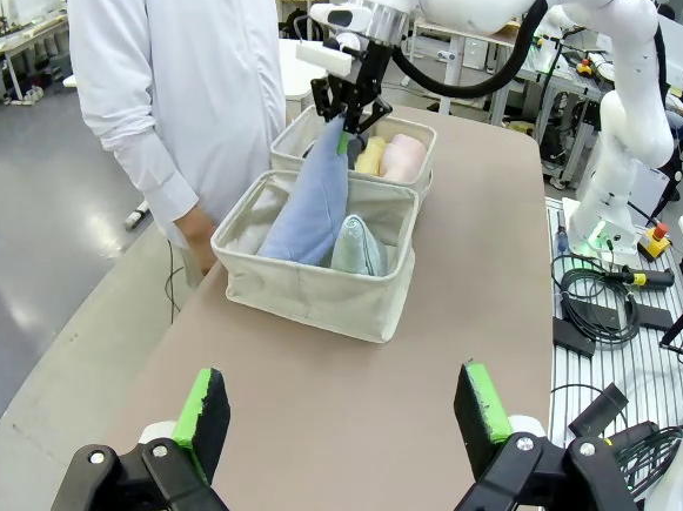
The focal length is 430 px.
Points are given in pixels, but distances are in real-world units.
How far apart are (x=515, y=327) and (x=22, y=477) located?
5.616ft

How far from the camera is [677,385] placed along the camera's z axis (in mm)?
719

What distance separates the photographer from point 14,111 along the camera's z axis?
339.6 cm

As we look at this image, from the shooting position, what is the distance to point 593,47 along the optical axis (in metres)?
2.07

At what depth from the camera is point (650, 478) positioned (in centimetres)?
52.6

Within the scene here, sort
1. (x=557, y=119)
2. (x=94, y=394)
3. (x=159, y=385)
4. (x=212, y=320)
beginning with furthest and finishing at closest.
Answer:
1. (x=557, y=119)
2. (x=94, y=394)
3. (x=212, y=320)
4. (x=159, y=385)

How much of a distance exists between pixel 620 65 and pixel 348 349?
72.9 cm

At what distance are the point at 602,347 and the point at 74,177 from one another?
299.0cm

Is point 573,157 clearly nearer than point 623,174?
No

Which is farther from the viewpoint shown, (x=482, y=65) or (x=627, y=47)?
(x=482, y=65)

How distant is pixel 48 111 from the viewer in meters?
3.28

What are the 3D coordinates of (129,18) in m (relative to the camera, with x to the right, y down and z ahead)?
(-0.328, -0.374, 0.535)

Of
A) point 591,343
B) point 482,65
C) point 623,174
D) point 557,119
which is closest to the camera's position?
point 591,343

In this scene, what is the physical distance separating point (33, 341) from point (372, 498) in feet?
5.97

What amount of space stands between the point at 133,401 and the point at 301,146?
0.59 m

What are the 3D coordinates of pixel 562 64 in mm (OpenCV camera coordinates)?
(1246, -1079, 2001)

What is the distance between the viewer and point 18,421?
50.17 inches

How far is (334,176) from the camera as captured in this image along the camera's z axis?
0.61 meters

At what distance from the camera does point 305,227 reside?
0.62 m

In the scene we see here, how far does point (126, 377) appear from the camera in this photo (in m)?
1.48

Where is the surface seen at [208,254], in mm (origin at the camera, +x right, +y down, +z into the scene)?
(-273, -3, 848)

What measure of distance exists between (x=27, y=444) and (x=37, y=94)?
3946mm
